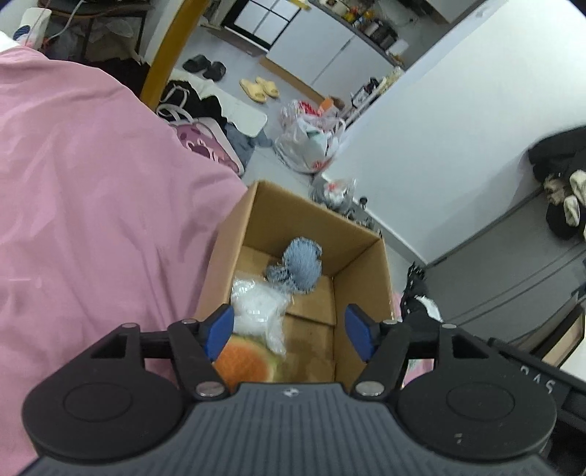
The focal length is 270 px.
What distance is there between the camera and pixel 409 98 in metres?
1.00

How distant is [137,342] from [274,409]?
0.06 meters

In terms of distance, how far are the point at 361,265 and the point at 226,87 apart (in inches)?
61.02

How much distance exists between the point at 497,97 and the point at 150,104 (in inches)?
55.57

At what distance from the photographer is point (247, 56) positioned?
6.292 feet

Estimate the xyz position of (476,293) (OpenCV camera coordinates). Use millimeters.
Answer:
(973, 250, 1165)

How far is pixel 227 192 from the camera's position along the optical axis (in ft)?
1.10

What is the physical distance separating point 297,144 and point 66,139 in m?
1.11

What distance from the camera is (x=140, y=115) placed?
30.6cm

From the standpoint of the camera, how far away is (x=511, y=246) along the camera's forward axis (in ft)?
3.53

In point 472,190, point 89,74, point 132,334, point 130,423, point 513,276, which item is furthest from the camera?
point 472,190

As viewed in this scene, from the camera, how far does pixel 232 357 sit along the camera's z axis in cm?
20.6

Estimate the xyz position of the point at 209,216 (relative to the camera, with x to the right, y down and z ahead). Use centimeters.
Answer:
(-9.3, -3.4, 30.8)

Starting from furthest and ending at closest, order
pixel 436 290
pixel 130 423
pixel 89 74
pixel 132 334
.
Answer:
pixel 436 290, pixel 89 74, pixel 132 334, pixel 130 423

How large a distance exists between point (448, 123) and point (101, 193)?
1306mm

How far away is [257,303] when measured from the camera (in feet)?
0.81

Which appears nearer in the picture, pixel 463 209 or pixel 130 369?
pixel 130 369

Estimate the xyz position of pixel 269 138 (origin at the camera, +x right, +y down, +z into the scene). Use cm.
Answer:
(-10.5, -55.9, 135.9)

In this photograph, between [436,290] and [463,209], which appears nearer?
[463,209]

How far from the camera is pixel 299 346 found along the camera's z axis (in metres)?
0.28

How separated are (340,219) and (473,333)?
123.2 cm

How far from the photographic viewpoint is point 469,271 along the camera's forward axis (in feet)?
4.18

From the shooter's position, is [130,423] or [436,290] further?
[436,290]
